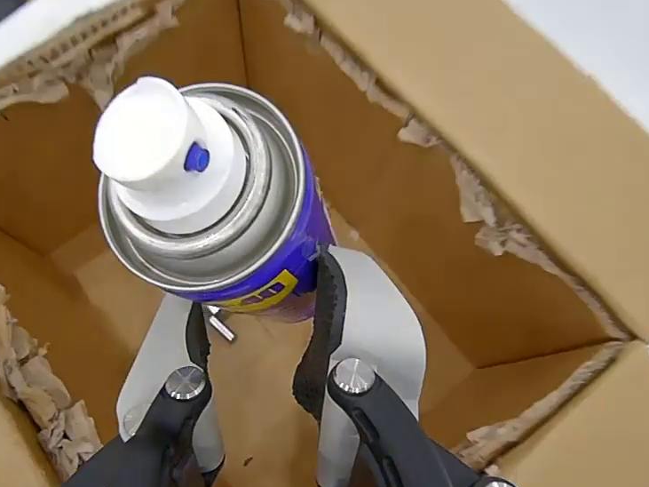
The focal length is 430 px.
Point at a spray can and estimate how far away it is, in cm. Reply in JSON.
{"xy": [210, 203], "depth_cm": 7.9}
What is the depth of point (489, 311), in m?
0.269
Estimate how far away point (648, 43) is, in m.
1.314
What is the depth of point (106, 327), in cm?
33.3
